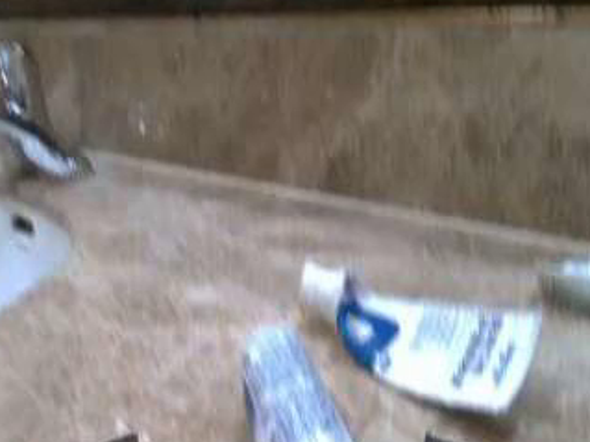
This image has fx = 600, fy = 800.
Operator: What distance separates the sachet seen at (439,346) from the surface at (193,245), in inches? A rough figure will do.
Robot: I get 10 inches.
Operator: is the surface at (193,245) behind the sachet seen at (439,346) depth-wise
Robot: yes
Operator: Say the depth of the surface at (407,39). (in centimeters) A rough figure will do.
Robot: About 51 centimeters.
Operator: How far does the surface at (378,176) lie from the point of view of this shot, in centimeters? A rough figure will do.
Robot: The depth is 55 centimeters.
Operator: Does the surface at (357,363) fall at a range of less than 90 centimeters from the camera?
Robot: yes
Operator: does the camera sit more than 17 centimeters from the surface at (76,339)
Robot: yes
